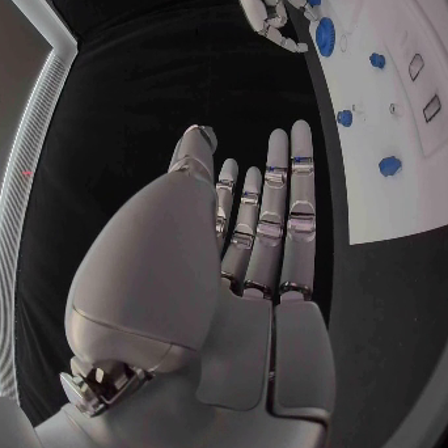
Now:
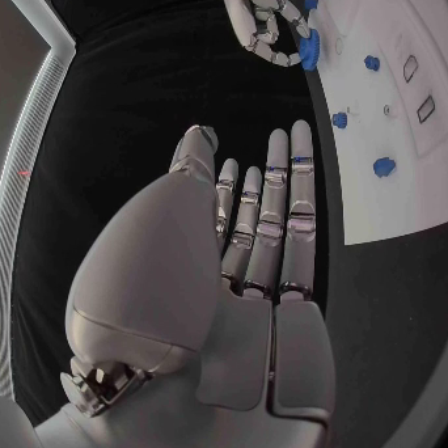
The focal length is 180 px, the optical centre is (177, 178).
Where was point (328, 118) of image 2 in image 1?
[332, 116]
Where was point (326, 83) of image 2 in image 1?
[331, 80]
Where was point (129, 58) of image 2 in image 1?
[131, 56]
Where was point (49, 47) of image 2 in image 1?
[50, 48]
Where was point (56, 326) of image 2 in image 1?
[60, 326]
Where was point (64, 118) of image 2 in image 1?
[67, 118]
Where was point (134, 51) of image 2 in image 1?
[136, 50]
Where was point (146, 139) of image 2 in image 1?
[148, 138]
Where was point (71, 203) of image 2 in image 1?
[74, 203]
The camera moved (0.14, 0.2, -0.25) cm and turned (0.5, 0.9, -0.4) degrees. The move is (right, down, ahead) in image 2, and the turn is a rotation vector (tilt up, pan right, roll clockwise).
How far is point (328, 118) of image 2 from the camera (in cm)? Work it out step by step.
In image 1: (332, 116)
Lens distortion: too large to triangulate
Estimated depth: about 24.6 cm
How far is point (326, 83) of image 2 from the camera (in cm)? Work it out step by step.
In image 1: (331, 80)
Lens distortion: too large to triangulate
Estimated depth: about 23.3 cm
